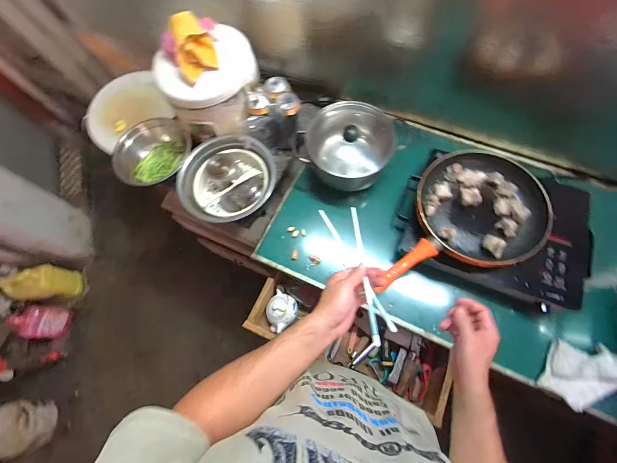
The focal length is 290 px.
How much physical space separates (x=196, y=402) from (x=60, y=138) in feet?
7.484

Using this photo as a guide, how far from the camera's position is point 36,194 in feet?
4.442

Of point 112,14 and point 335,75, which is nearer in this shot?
point 335,75

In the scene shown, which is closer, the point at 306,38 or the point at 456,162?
the point at 456,162

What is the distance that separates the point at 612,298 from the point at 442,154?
53.1 cm

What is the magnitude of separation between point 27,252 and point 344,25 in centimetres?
175.2

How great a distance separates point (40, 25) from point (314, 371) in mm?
1707

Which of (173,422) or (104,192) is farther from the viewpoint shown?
(104,192)

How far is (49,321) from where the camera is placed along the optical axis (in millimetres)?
1421

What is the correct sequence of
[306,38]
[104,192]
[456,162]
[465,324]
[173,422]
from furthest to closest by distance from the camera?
[104,192] > [306,38] > [456,162] > [465,324] > [173,422]

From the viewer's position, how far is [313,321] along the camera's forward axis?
0.430m

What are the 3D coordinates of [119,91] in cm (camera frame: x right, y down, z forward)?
(-70.1, -51.6, 106.2)

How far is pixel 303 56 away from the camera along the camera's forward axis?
1005 millimetres

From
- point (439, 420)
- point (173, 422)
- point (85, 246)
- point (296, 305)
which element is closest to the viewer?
point (173, 422)

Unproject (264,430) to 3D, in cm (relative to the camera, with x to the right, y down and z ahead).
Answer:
(-4.3, 19.2, 27.7)

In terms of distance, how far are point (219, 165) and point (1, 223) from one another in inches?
46.82

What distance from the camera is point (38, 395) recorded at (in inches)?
55.94

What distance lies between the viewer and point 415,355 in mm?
758

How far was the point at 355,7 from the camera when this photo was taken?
0.842 meters

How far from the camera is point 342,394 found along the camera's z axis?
393 mm

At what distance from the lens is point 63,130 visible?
184.1 cm

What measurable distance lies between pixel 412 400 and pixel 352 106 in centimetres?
78.9

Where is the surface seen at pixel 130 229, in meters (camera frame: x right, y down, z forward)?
(-0.992, -0.010, 1.602)
